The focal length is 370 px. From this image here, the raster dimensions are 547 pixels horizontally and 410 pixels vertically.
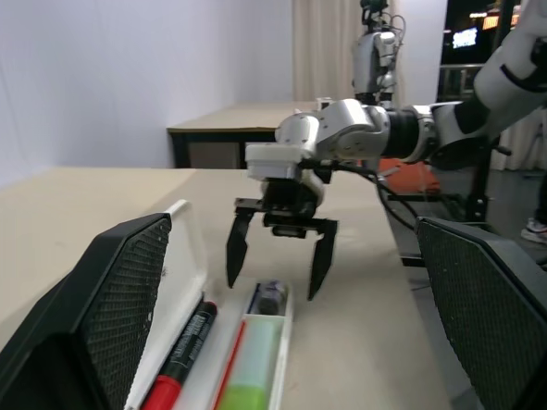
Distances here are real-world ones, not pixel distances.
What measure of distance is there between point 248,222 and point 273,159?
7.5cm

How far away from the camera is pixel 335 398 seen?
251 millimetres

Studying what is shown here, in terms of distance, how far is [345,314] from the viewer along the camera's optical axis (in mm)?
341

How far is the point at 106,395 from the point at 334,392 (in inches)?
8.94

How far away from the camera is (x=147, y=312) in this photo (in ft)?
0.277

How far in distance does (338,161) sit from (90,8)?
856mm

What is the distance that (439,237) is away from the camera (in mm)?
92

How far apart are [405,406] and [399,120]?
27.4cm

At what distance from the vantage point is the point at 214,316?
0.326 meters

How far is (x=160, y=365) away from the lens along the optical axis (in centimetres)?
26.9

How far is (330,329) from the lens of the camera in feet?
1.053

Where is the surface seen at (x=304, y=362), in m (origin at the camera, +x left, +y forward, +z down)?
(-0.024, 0.282, 0.122)

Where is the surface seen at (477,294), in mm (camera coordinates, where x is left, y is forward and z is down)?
(-42, 75, 18)

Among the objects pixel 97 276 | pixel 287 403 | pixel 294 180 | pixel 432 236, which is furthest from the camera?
pixel 294 180

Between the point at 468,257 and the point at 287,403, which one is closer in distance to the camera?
the point at 468,257

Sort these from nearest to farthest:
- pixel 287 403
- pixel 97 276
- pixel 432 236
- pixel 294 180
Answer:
pixel 97 276 < pixel 432 236 < pixel 287 403 < pixel 294 180

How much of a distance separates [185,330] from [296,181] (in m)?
0.162

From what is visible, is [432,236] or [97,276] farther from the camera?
[432,236]

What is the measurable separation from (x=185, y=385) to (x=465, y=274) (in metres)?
0.241

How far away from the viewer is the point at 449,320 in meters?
0.086

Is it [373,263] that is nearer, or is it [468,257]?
[468,257]

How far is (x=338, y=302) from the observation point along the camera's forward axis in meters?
0.357

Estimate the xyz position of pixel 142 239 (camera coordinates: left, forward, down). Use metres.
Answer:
(0.029, 0.081, 0.008)
